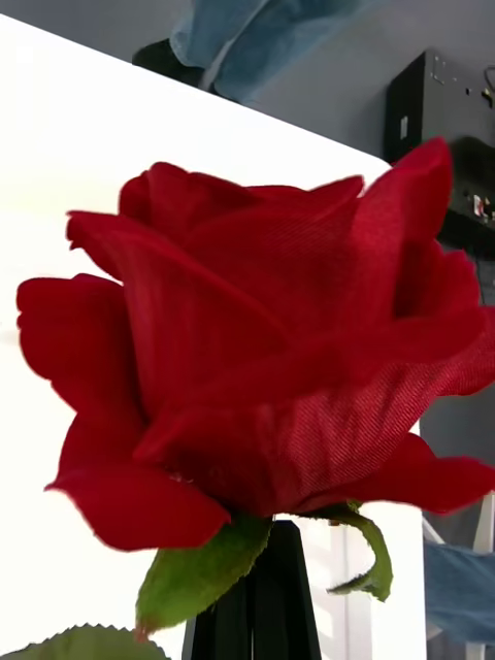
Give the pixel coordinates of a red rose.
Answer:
(258,351)

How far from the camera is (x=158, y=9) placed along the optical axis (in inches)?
46.39

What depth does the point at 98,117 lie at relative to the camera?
29.5 centimetres

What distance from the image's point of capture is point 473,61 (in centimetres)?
196.5

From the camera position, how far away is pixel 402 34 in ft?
5.771

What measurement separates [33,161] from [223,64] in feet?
3.472

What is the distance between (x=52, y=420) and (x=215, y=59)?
119.5cm

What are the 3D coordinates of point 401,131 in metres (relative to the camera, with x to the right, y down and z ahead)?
(0.591, -0.743, 1.492)

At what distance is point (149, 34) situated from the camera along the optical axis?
1155 millimetres

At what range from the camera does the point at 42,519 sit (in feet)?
0.787

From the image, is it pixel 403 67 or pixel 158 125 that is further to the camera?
pixel 403 67

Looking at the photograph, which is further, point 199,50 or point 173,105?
point 199,50

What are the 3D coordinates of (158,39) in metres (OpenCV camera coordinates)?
(-0.244, -0.850, 1.167)

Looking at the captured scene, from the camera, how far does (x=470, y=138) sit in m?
1.517

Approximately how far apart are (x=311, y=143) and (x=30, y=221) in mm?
260

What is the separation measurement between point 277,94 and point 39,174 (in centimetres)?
136.3

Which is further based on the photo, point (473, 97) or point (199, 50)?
point (473, 97)

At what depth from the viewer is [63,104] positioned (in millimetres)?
284
